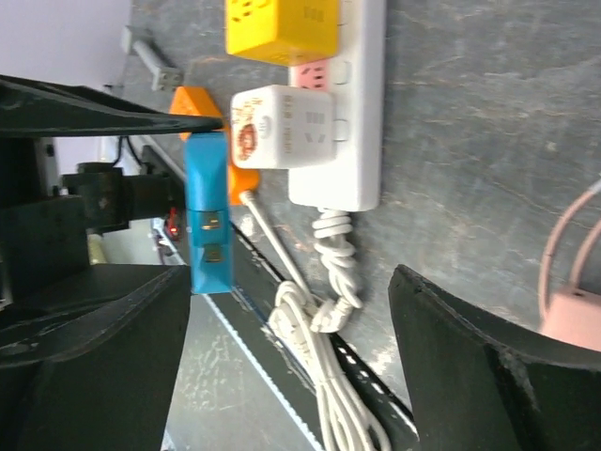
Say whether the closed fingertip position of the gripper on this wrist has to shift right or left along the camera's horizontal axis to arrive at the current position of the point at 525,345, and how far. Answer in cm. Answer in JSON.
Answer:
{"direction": "right", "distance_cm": 4.7}

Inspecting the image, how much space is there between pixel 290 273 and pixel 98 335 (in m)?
0.341

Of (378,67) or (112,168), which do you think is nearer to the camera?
(378,67)

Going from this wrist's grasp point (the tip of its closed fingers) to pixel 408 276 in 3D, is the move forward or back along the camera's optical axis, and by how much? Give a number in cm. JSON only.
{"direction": "back", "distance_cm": 1.8}

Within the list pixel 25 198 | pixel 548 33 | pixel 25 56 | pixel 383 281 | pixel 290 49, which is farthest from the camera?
pixel 25 56

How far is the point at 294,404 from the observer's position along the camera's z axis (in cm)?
43.7

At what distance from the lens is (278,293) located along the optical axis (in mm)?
415

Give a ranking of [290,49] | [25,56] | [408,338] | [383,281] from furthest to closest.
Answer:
[25,56]
[383,281]
[290,49]
[408,338]

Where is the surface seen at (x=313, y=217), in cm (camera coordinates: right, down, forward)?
(1.2, -0.8, 38.6)

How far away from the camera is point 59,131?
0.478 ft

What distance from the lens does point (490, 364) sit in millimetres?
78

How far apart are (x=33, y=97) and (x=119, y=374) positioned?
0.107m

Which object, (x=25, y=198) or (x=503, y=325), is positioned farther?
(x=25, y=198)

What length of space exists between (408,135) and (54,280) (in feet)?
0.801

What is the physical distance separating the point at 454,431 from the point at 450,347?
1.9cm

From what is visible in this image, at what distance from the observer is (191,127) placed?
0.168 metres

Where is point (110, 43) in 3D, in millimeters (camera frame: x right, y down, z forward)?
(-338, -323, 712)

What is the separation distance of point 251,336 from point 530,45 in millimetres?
391

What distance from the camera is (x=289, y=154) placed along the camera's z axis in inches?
11.09

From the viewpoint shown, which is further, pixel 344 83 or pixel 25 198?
pixel 344 83

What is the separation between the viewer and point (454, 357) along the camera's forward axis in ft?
0.311

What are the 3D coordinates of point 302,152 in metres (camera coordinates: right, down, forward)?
(0.002, -0.052, 0.290)

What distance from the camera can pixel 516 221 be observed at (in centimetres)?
25.4

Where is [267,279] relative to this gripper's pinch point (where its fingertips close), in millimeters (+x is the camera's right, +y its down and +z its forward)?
(-33, 43, 302)

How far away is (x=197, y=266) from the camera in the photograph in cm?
16.0

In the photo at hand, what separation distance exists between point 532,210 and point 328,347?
0.695ft

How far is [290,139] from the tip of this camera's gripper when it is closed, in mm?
152
